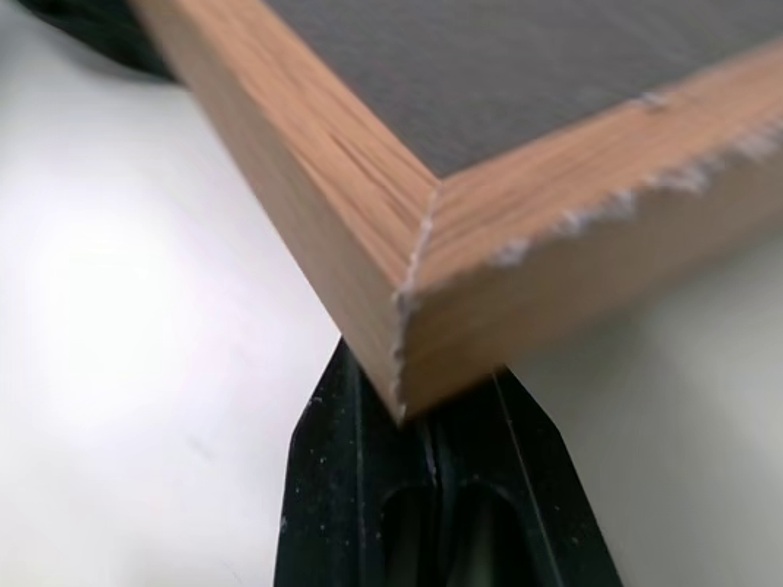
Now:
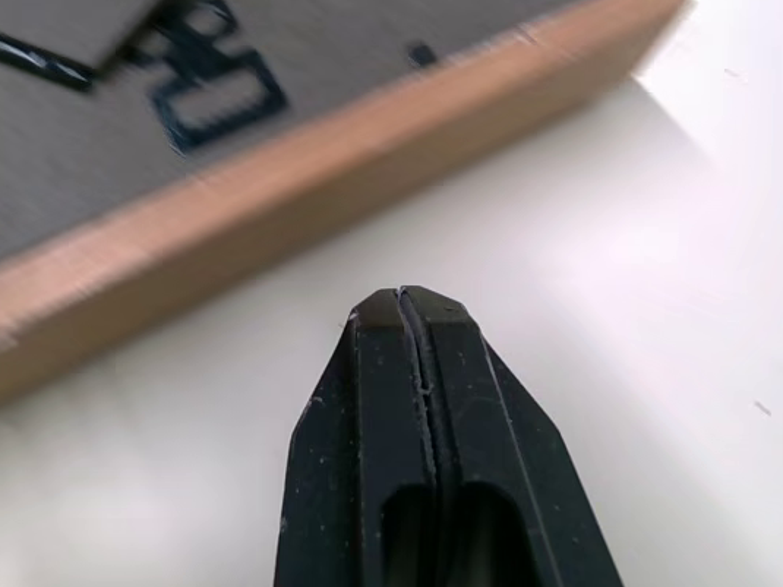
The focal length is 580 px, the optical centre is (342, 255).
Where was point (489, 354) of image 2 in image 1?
on the gripper
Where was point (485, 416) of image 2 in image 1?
on the gripper
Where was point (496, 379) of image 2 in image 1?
on the gripper
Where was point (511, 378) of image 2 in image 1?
on the gripper
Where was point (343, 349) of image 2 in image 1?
on the gripper
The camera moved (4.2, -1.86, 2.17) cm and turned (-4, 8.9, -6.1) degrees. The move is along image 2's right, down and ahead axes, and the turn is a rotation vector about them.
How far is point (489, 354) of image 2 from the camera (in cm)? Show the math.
Match in image 1: it moves with the camera, so can't triangulate
Depth by eye ≈ 7.2 cm
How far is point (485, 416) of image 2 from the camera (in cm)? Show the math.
Match in image 1: it moves with the camera, so can't triangulate
Depth by eye ≈ 6.3 cm
